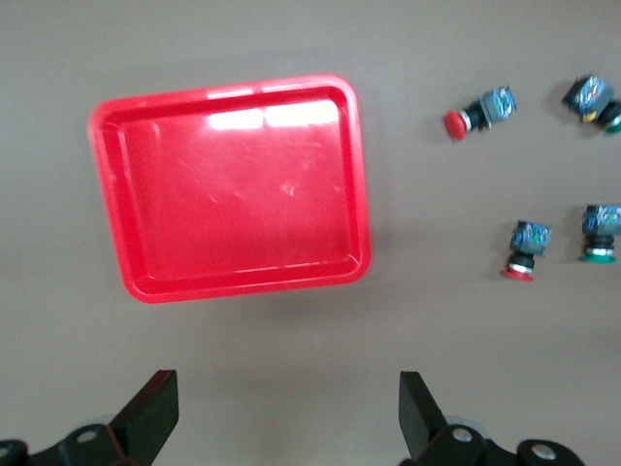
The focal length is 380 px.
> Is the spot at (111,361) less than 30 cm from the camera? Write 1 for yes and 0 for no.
0
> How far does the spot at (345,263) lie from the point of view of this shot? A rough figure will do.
Approximately 51 cm
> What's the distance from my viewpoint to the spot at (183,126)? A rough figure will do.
Approximately 48 cm
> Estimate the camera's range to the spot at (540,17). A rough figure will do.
Approximately 46 cm
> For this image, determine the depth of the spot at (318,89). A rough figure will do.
Approximately 45 cm
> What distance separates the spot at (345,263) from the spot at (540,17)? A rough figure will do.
Approximately 39 cm
